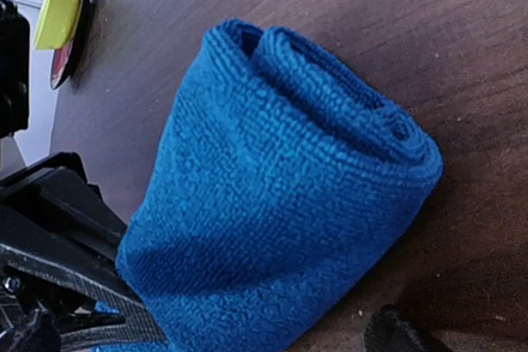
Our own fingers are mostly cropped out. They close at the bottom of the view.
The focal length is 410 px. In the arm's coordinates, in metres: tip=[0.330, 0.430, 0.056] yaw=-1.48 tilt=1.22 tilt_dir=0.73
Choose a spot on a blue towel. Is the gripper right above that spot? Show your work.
Blue towel: at (292, 174)
Going straight down, the gripper lands at: (223, 335)
Offset right in the picture: about 0.039 m
Offset up in the picture: about 0.032 m
Picture right, in the arm's axes = (cos(yaw), sin(yaw)) = (cos(-1.48), sin(-1.48)) = (0.091, -0.996)
Picture up, in the arm's axes = (-sin(yaw), cos(yaw)) = (0.996, 0.091)
Move = offset right * picture right + offset up * picture up = 0.039 * (0.091, -0.996) + 0.032 * (0.996, 0.091) = (0.035, -0.036) m
Target = tip + move = (0.330, 0.430) + (0.035, -0.036) = (0.365, 0.394) m
Length of the move = sqrt(0.035^2 + (-0.036)^2) = 0.050 m
Lined up (within 0.02 m)? 0.050 >= 0.02, so no
